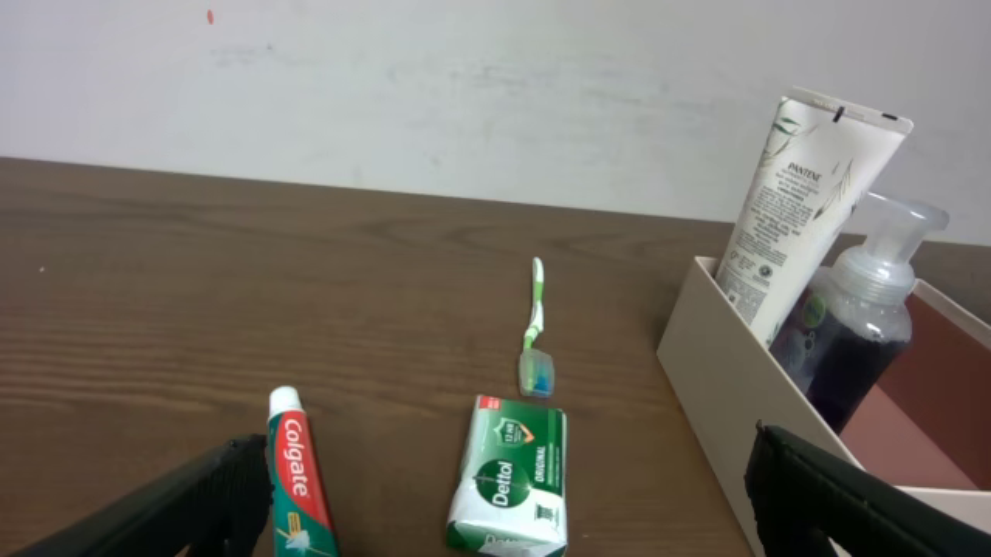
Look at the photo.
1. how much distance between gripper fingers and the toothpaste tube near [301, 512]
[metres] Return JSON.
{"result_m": 0.185}
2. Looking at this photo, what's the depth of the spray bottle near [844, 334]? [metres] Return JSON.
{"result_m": 0.298}
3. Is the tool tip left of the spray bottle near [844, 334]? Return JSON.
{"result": true}
